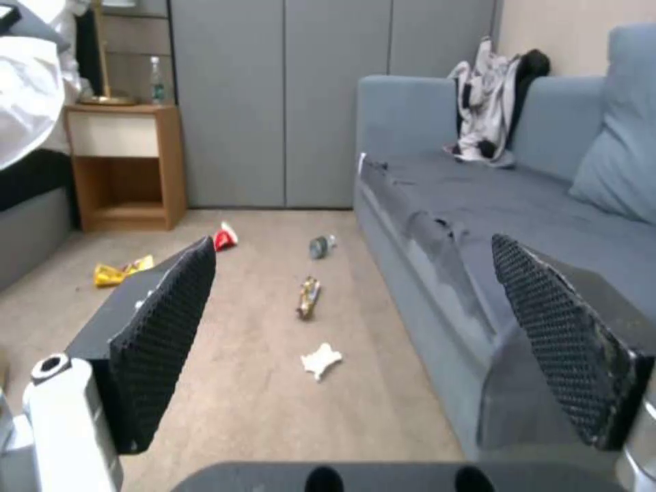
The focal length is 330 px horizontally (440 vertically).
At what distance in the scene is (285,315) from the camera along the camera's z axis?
1.053 m

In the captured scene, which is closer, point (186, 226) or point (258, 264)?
point (258, 264)

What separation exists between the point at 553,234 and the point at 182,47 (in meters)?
1.741

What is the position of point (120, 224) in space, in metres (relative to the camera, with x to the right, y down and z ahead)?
(-0.986, -0.074, 1.547)

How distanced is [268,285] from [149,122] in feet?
2.661

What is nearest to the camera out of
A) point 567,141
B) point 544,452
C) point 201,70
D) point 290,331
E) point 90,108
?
point 544,452

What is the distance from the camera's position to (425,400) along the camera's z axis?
789 mm

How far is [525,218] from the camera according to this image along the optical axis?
0.844m

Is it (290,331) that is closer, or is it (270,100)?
(290,331)

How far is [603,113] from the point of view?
40.64 inches

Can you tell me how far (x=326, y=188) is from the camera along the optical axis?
6.295ft

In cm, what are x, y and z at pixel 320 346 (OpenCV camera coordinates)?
(-2.5, 21.4, 94.0)

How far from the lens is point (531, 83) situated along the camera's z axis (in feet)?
4.460

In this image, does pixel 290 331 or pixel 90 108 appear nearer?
pixel 290 331

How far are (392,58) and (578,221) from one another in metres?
1.211

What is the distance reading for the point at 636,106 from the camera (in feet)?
2.938

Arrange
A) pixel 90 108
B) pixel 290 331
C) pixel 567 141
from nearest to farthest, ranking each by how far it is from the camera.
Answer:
pixel 290 331
pixel 567 141
pixel 90 108

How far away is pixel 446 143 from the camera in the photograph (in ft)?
5.615

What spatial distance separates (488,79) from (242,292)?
1.378 m

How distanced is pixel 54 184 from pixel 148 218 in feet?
1.183

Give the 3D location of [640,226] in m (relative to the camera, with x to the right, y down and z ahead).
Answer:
(0.769, -0.035, 0.811)

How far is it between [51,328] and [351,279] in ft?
3.094

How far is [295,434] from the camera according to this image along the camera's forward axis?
0.696m
